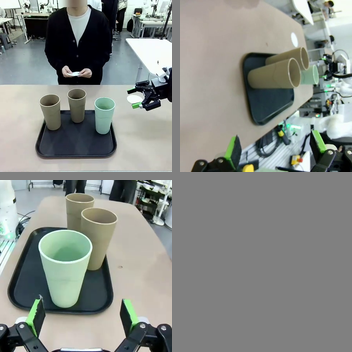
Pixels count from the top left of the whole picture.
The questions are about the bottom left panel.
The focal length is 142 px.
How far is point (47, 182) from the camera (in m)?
3.675
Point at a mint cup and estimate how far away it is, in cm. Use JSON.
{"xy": [66, 268], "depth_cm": 20.6}
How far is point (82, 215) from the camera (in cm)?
30.6
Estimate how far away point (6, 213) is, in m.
0.658
